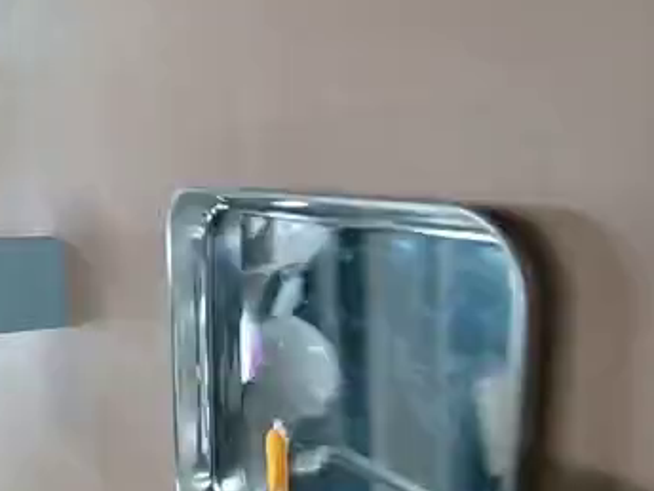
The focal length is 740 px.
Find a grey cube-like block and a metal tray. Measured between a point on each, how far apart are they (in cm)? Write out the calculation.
Grey cube-like block: at (14, 273), depth ≈ 71.1 cm
Metal tray: at (369, 324), depth ≈ 30.5 cm
Gap in the image plane ≈ 31.4 cm
Depth gap = 71.1 − 30.5 = 40.6 cm
Total distance = √(gap in the image plane² + depth gap²) = √(31.4² + 40.6²) = 51.3 cm
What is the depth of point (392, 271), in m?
0.287
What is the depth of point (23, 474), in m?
1.076
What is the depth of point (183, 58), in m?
0.447
